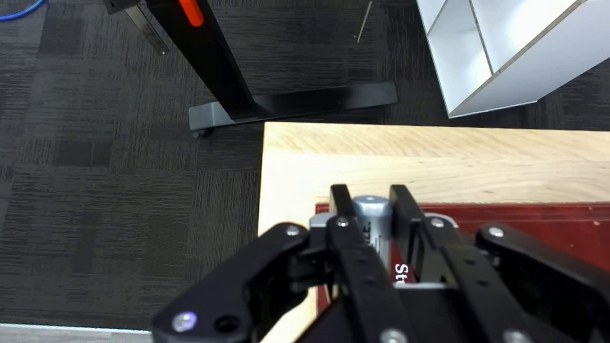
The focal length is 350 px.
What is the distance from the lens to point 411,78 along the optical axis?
119.7cm

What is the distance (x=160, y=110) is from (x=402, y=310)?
4.067 feet

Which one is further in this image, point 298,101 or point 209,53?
point 298,101

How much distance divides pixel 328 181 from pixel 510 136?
0.14 metres

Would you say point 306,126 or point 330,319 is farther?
point 306,126

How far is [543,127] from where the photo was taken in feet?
3.80

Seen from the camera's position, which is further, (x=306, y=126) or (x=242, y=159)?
(x=242, y=159)

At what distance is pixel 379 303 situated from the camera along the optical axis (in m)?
0.08

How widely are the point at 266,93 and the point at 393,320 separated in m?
1.17

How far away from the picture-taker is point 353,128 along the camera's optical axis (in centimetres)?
26.8

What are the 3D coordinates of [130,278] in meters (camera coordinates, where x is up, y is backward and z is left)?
(-0.329, -1.085, 0.548)

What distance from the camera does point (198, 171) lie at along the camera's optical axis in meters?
1.14

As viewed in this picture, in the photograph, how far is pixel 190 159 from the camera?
1.15 meters

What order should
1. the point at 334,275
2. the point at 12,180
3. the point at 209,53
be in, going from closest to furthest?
the point at 334,275
the point at 209,53
the point at 12,180

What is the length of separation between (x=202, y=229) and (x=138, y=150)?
342 mm

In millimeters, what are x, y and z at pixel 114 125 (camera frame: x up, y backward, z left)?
(159, -1172, 647)

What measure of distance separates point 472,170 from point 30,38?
1534 millimetres

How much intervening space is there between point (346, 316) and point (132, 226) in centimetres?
118.2

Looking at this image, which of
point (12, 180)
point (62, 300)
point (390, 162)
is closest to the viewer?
point (390, 162)

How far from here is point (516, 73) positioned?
34.10 inches

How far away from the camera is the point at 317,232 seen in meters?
0.13

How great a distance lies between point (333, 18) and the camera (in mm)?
1232

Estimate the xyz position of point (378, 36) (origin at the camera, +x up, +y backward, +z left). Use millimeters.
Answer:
(476, -1223, -248)
